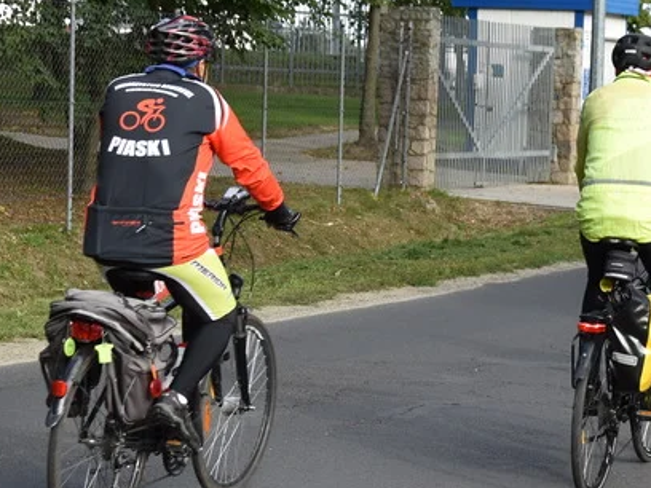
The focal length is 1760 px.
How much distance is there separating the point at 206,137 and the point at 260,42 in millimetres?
13581

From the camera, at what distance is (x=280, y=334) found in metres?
11.9

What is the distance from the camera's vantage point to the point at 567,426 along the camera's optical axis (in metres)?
8.76

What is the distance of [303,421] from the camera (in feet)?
28.9

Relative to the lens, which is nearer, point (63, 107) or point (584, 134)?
point (584, 134)

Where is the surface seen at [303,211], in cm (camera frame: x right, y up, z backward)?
(-23, 35, -1911)

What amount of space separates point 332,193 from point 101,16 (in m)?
4.28

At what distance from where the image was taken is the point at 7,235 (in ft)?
51.7

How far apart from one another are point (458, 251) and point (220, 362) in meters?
11.4

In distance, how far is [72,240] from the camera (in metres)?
16.0

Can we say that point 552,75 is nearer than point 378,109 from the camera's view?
No

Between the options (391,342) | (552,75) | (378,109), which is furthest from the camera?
(552,75)

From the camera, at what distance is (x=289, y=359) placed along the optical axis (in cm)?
1081

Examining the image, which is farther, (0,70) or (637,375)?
(0,70)

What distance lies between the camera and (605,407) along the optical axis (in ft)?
23.5

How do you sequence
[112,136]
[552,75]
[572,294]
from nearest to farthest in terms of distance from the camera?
[112,136], [572,294], [552,75]

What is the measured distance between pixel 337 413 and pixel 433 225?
1196 cm

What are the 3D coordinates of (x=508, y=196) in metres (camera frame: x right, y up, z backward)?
(2.54, 0.66, -24.41)

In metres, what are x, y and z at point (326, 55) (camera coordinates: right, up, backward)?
(0.01, 2.27, -21.20)

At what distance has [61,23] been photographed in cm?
1780

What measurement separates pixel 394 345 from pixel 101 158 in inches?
215

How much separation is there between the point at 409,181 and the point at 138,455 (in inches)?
670

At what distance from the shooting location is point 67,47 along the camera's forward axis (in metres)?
18.0
